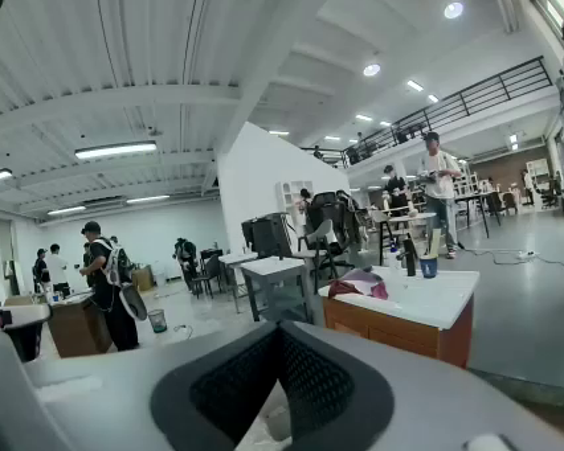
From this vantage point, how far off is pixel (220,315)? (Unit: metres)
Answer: The depth is 2.698 metres.
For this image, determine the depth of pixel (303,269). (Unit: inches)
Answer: I'd say 68.7 inches.
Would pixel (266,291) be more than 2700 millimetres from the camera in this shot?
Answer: no
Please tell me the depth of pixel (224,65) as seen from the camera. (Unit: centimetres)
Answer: It's about 176.7 centimetres away.
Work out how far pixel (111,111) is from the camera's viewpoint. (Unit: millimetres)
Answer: Somewhere near 1870 millimetres.
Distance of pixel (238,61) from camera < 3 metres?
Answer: yes
